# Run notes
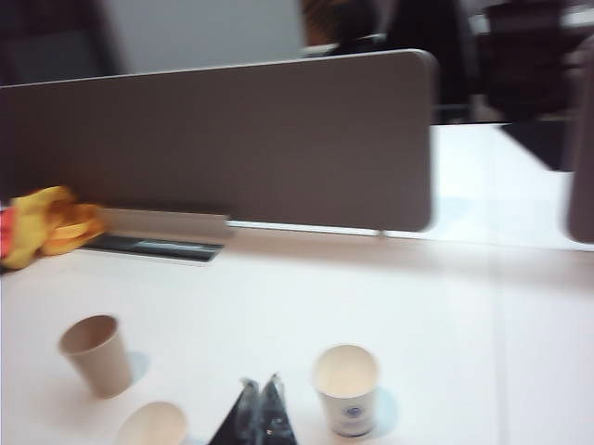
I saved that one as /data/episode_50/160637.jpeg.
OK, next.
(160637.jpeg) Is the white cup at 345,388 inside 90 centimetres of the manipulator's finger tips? Yes.
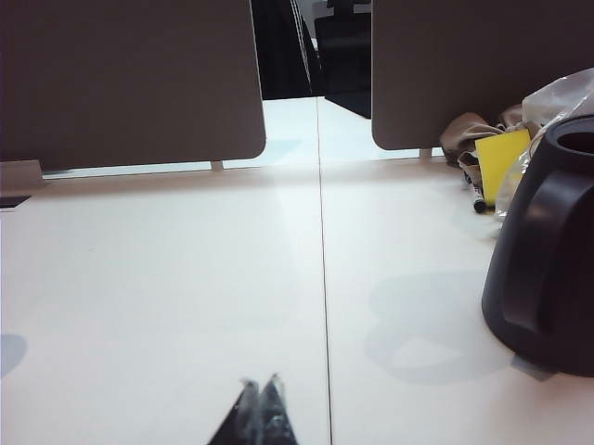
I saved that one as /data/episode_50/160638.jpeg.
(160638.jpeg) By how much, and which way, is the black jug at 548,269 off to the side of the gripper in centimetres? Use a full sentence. Compared with the fingertips, the black jug at 548,269 sits off to the side by 16.7 centimetres to the right.
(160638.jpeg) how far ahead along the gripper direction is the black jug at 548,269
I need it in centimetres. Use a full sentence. The remaining forward travel before the fingers are even with the black jug at 548,269 is 16.2 centimetres.
